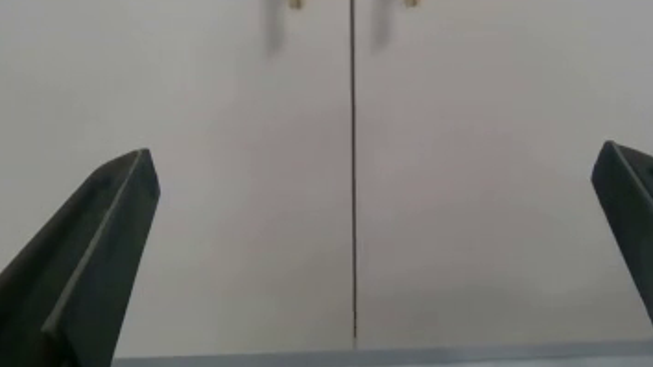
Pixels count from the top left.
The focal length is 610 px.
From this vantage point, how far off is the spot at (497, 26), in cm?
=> The camera is 45.7 centimeters from the spot at (497, 26).
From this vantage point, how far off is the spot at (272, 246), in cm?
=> The camera is 61.9 centimeters from the spot at (272, 246).
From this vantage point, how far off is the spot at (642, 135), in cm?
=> The camera is 52.9 centimeters from the spot at (642, 135).
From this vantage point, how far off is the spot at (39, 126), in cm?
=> The camera is 50.8 centimeters from the spot at (39, 126).
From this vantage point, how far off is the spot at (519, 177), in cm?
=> The camera is 56.2 centimeters from the spot at (519, 177).
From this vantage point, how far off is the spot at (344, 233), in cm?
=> The camera is 60.9 centimeters from the spot at (344, 233).
